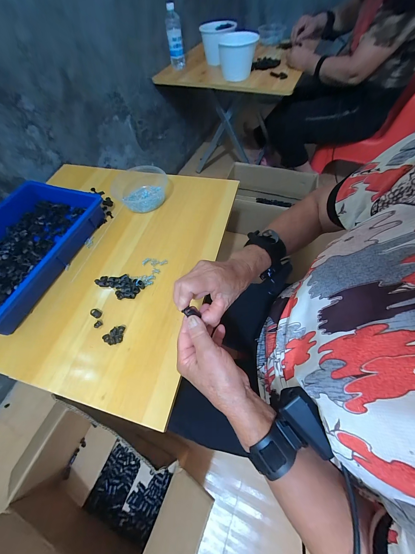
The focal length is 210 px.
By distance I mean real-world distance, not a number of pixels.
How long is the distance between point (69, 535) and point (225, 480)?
43.8 cm

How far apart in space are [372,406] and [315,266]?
0.147 meters

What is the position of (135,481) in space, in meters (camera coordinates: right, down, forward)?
(-0.221, 0.623, 0.656)

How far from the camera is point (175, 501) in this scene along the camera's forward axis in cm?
49.6

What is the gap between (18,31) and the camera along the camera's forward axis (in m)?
0.614

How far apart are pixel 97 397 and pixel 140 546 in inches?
22.32

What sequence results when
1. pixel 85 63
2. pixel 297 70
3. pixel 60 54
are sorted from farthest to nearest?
pixel 297 70
pixel 85 63
pixel 60 54

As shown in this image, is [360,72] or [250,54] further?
[250,54]

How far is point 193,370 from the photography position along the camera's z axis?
25.3cm

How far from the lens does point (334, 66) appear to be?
810 mm

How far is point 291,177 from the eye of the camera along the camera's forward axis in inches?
43.68

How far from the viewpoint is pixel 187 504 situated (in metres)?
0.480

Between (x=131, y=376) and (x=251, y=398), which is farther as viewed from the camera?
(x=131, y=376)

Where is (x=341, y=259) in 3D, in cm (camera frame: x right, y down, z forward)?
(14.3, -1.8, 23.0)

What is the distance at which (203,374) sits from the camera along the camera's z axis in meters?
0.246

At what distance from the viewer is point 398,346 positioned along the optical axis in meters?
0.166

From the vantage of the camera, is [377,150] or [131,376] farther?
[377,150]

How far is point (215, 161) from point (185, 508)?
5.560 ft

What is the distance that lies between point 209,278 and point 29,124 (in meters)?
0.841

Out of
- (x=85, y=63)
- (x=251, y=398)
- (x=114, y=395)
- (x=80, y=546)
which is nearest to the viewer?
(x=251, y=398)

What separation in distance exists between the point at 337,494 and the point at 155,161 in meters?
1.399

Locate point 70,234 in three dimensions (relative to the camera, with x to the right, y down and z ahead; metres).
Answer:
(-0.306, -0.095, 0.480)

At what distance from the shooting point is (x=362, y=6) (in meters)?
0.758
